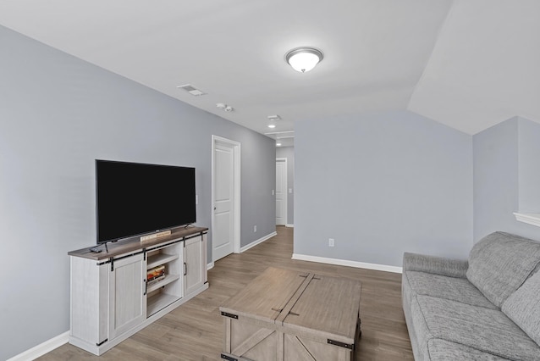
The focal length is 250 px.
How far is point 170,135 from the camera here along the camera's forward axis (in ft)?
10.8

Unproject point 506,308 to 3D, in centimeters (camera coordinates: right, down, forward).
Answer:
(160, 87, 169)

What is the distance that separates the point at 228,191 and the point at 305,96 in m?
2.35

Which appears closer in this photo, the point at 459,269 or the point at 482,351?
the point at 482,351

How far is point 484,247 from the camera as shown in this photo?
7.44ft

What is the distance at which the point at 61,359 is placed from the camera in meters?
1.97

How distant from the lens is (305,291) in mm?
2070

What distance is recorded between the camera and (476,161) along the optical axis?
3.38m

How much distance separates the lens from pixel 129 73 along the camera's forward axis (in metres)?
2.60

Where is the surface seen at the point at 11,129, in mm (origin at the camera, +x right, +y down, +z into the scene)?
(-1950, -386, 1880)

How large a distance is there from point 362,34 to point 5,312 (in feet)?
11.0

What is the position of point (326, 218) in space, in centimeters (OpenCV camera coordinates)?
(96, 64, 427)

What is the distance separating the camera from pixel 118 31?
1.87m

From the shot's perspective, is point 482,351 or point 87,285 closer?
point 482,351

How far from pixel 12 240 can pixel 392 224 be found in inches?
171

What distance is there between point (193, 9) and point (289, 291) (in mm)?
2184

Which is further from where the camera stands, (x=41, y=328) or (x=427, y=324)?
(x=41, y=328)

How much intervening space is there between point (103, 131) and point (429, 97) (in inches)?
142

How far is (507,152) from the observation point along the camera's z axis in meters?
2.56

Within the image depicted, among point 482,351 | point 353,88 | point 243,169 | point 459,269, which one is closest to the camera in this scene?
point 482,351

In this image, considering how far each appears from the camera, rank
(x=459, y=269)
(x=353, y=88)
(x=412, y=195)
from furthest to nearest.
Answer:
(x=412, y=195) → (x=353, y=88) → (x=459, y=269)

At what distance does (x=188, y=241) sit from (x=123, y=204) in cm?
86

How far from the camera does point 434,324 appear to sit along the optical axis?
5.19ft
